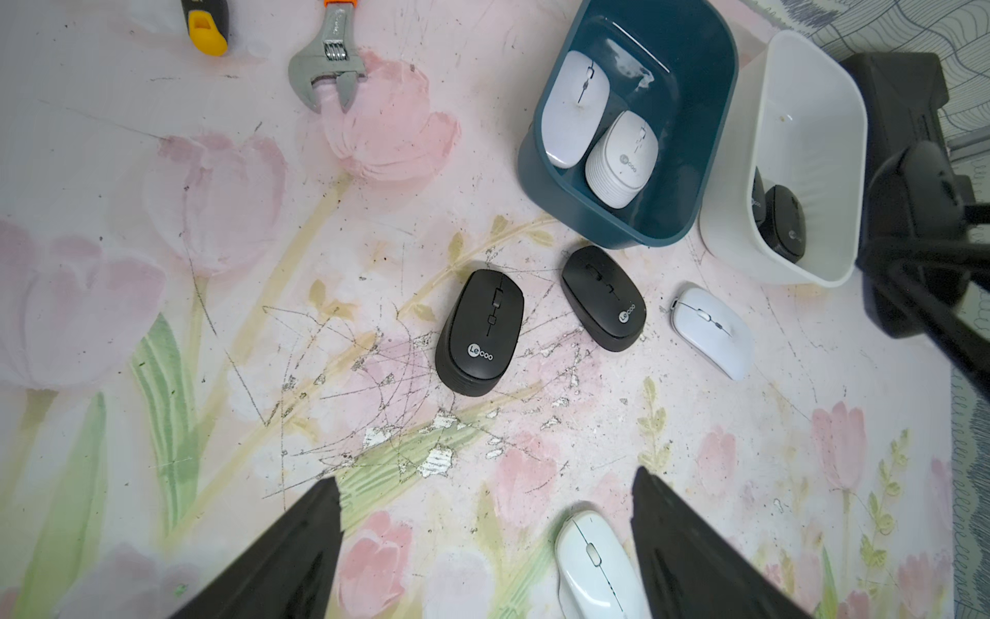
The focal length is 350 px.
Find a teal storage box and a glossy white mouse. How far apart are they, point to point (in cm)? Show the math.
Teal storage box: at (661, 46), depth ≈ 37.1 cm
Glossy white mouse: at (579, 93), depth ≈ 31.9 cm
Gap across the image ≈ 12.8 cm
Depth gap = 37.1 - 31.9 = 5.2 cm
Straight-line distance = sqrt(gap across the image^2 + depth gap^2) = sqrt(12.8^2 + 5.2^2) = 13.8 cm
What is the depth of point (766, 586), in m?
0.061
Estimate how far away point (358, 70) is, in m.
0.275
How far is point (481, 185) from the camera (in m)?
0.312
